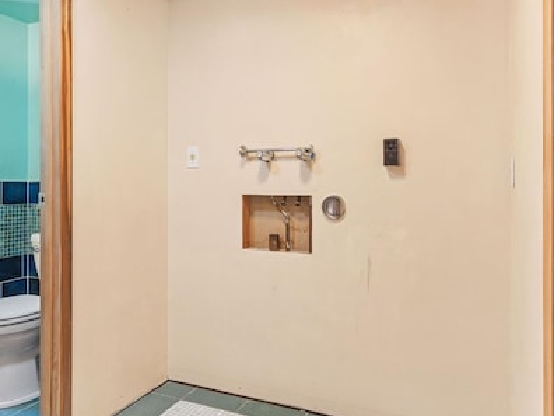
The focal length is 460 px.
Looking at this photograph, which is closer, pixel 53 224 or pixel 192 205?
pixel 53 224

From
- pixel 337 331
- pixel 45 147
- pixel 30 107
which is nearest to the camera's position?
pixel 45 147

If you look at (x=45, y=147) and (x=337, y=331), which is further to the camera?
(x=337, y=331)

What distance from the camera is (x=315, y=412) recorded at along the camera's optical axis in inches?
92.8

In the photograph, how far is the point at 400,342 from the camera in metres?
2.20

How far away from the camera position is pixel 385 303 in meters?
2.21

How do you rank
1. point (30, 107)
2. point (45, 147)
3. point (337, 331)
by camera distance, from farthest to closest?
point (30, 107)
point (337, 331)
point (45, 147)

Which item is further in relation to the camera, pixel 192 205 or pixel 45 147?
pixel 192 205

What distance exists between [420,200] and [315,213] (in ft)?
1.63

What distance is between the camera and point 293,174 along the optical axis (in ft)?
7.74

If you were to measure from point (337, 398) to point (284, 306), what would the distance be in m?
0.50

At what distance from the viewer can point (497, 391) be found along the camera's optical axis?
206 cm

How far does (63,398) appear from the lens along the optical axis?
1.96 meters

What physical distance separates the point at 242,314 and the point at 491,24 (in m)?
1.82

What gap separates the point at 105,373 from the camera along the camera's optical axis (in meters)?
2.21

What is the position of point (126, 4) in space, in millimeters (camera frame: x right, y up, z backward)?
(-771, 1038, -2240)

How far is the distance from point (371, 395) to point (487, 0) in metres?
1.84

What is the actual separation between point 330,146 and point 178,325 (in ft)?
4.39

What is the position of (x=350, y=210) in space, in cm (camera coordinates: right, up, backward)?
(35, -1, -225)

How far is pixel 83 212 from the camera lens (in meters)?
2.04

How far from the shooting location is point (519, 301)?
5.47ft

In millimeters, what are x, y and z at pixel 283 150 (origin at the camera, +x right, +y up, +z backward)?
(28, 298, -2353)

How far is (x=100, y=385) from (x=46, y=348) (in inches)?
14.2
